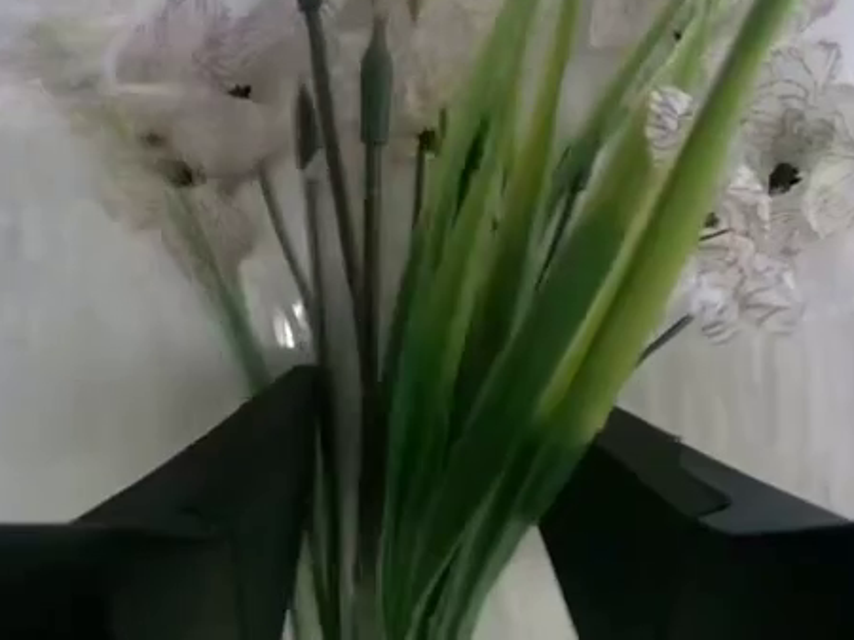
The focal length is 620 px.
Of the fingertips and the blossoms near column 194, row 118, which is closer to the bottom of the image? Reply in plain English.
The fingertips are closer to the bottom edge than the blossoms near column 194, row 118.
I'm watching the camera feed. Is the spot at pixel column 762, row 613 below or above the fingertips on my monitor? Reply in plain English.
In the frame, the spot at pixel column 762, row 613 is below the fingertips.
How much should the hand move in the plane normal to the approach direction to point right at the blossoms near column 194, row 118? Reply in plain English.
Aligning the claw with the blossoms near column 194, row 118 in the gripper's own frame takes 4.3cm to the left and 4.6cm up.
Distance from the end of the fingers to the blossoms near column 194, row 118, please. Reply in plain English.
From the fingertips, the distance to the blossoms near column 194, row 118 comes to 6.6cm.
